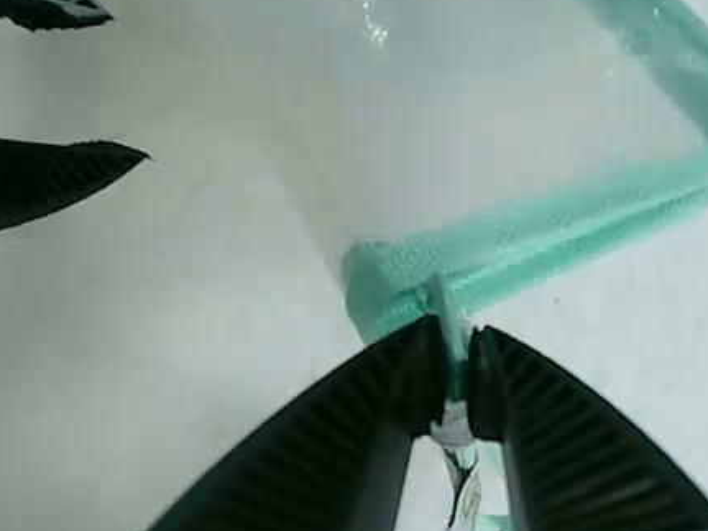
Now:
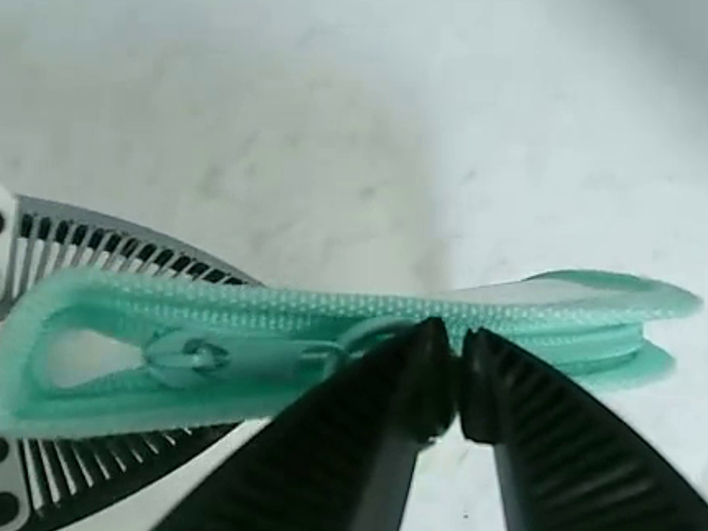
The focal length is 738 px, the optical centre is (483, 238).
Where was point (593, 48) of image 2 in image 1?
out of view
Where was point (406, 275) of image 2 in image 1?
[360, 74]
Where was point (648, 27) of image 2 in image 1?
out of view
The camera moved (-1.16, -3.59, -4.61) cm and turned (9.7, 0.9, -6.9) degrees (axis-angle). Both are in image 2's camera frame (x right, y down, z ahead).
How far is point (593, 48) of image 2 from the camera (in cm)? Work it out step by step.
In image 1: out of view, so can't triangulate
Depth by eye ≈ 38.1 cm
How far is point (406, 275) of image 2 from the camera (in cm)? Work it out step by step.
In image 1: (360, 74)
Lens distortion: small
Corrected for the turn = (360, 74) rotated by (-9.7, -0.9, 6.9) degrees = (364, 187)
Parallax in y = 187 - 275 = -88 px
Pixels from centre = 187 - 238 = -51 px
Depth = (focal length · move down - pixels from centre · move ahead) / parallax = (738 · (-3.59) - (-51) · (-4.61)) / (-88) = (-2649.42 - 235.11) / (-88) = -2884.53 / (-88) = 32.8 cm
